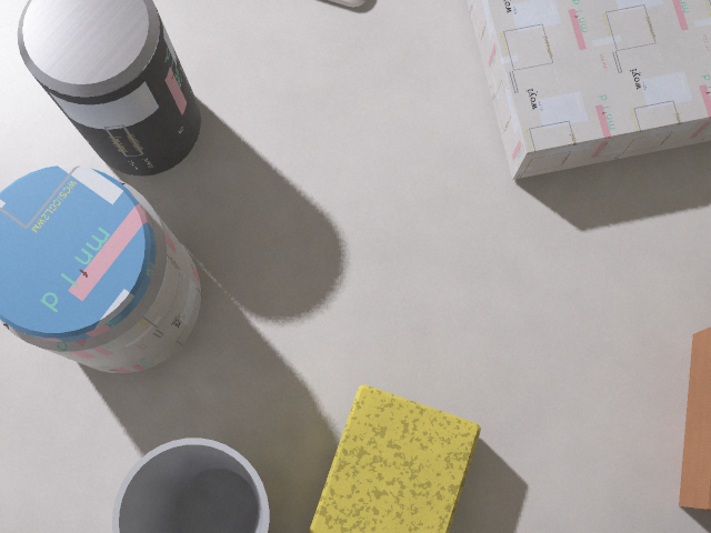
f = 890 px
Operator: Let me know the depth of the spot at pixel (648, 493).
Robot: Somewhere near 48 centimetres.
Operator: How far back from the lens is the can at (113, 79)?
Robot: Roughly 41 centimetres from the viewpoint.
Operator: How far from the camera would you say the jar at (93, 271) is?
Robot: Close to 39 centimetres.
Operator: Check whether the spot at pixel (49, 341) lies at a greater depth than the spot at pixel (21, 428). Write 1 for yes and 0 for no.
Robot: 0
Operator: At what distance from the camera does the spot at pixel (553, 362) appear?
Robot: That's 50 centimetres.
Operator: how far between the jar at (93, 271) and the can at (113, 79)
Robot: approx 9 centimetres
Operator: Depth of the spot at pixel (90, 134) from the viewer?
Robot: About 46 centimetres from the camera.
